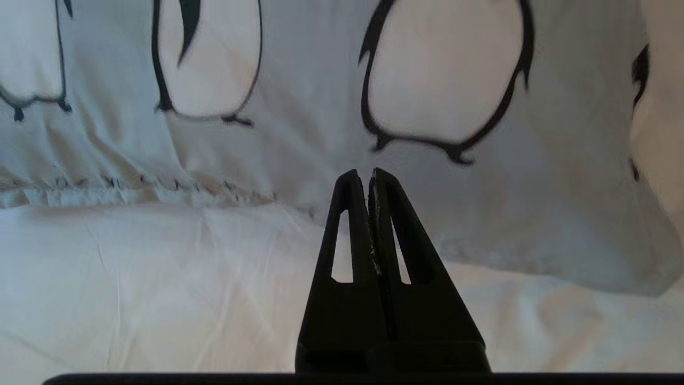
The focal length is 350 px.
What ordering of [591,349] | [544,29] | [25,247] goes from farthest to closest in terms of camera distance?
[25,247]
[591,349]
[544,29]

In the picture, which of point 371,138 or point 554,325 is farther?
point 554,325

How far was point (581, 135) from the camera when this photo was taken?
158 millimetres

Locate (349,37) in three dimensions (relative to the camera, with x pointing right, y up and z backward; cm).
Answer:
(0.2, 7.3, -16.1)

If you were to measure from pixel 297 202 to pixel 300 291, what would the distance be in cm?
9.0

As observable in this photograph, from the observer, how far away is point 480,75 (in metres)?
0.15

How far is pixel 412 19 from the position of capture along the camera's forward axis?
153 mm

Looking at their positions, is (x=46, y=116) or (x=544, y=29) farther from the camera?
(x=46, y=116)

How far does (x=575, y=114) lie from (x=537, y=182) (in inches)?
1.35

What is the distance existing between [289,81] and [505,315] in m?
0.21

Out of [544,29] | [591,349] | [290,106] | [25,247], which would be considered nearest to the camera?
[544,29]

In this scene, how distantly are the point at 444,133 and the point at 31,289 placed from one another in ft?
1.36

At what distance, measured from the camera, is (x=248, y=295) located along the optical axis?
0.28 m

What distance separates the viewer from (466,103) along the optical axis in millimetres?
157

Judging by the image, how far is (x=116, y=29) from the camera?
188mm

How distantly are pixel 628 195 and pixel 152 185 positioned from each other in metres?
0.29

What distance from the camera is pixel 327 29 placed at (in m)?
0.16

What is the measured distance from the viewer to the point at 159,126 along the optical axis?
0.20 metres

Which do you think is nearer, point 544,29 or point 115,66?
point 544,29

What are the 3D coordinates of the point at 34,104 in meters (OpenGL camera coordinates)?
(-0.198, 0.058, -0.218)

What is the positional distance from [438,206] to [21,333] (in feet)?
1.35

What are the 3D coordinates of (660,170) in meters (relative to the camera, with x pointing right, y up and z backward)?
(0.209, 0.016, -0.227)

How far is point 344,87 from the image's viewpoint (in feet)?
0.55
